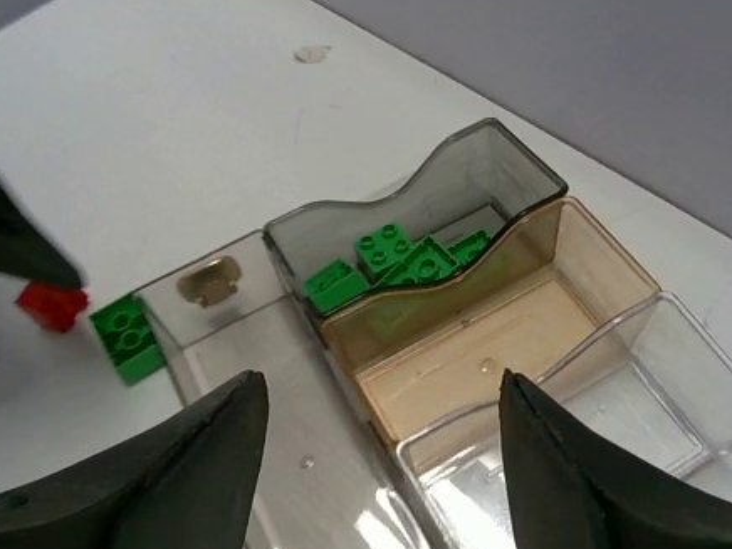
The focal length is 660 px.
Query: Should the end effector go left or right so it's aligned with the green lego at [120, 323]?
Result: To grasp the green lego at [120, 323], the jaws have to slide left.
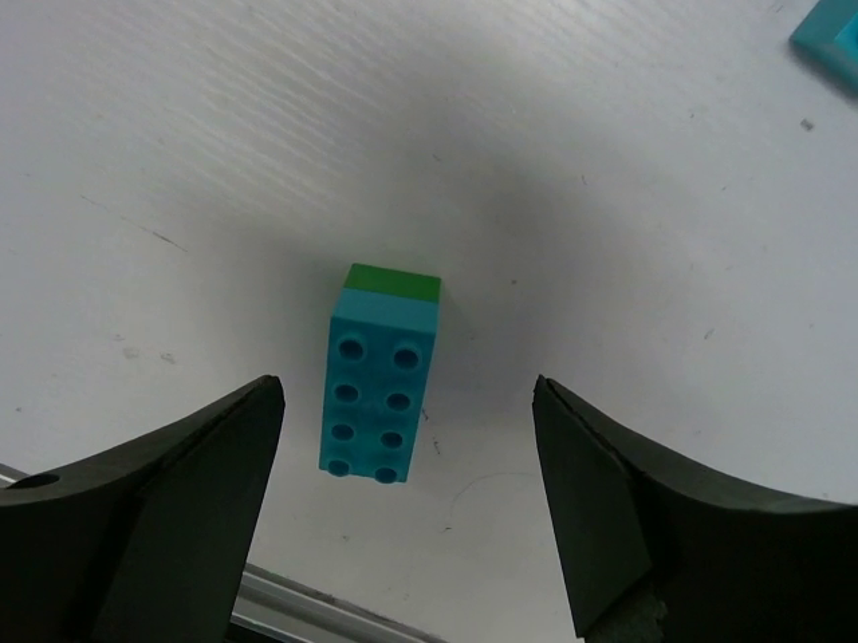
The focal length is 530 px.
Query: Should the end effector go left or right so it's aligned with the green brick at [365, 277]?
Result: To grasp the green brick at [365, 277], the jaws have to slide left.
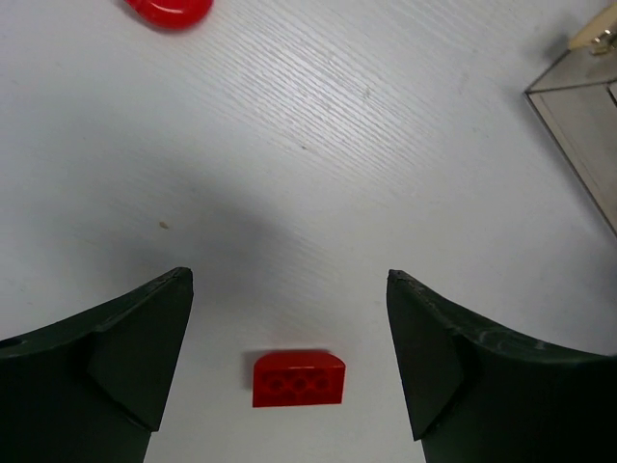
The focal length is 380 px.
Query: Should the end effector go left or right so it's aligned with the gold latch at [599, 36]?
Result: To grasp the gold latch at [599, 36], the jaws have to slide right.
